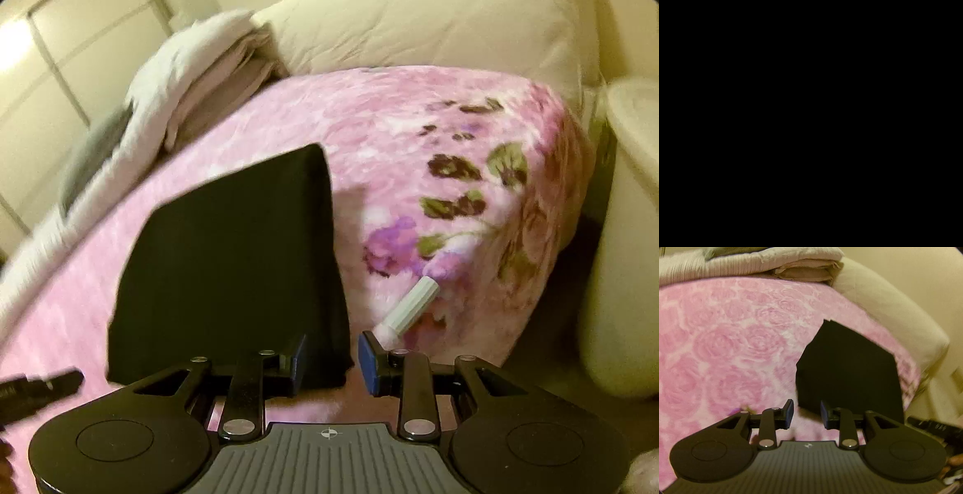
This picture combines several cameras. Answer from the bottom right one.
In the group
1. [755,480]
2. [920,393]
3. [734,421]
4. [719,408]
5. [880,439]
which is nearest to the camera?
[755,480]

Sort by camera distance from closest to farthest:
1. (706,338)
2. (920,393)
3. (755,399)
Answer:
1. (755,399)
2. (706,338)
3. (920,393)

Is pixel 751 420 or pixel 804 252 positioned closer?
pixel 751 420

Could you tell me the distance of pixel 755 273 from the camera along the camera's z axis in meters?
0.590

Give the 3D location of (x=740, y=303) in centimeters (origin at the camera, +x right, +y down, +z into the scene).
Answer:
(-21.9, -20.8, 38.0)

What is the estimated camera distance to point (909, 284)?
1.957 ft

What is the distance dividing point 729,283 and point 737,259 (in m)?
0.152

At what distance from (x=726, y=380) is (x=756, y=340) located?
12.8 cm

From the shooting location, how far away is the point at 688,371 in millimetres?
192

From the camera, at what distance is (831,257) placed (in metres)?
0.679

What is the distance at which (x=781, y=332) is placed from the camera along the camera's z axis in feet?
1.166

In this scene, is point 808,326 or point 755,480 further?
point 808,326

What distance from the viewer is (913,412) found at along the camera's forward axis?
0.525 meters

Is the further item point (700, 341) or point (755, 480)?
point (700, 341)

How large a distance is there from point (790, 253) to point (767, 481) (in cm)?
80.6

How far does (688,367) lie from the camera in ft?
0.642

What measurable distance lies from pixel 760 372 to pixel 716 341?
13.1 centimetres

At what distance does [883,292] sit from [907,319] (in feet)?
0.667

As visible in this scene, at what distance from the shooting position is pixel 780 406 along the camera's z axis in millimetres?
225

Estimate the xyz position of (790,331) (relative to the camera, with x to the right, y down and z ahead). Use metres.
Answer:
(-0.049, -0.101, 0.372)

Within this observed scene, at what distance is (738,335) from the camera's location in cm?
29.4

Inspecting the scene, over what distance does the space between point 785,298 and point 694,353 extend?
1.284ft

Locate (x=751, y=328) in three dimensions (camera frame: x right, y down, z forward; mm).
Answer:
(-142, -101, 327)
